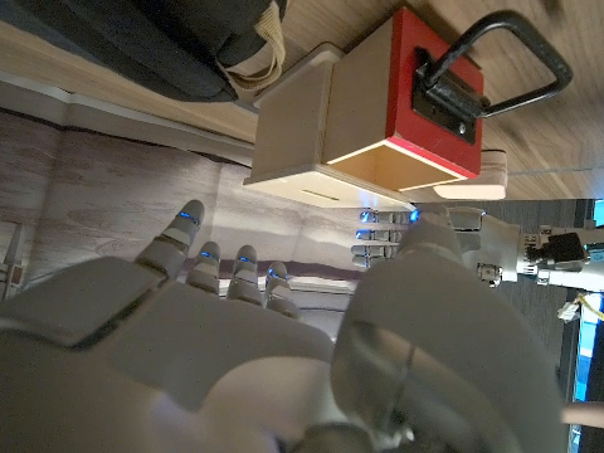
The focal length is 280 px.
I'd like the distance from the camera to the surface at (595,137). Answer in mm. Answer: approximately 360 mm
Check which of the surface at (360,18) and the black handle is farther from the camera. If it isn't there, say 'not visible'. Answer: the black handle
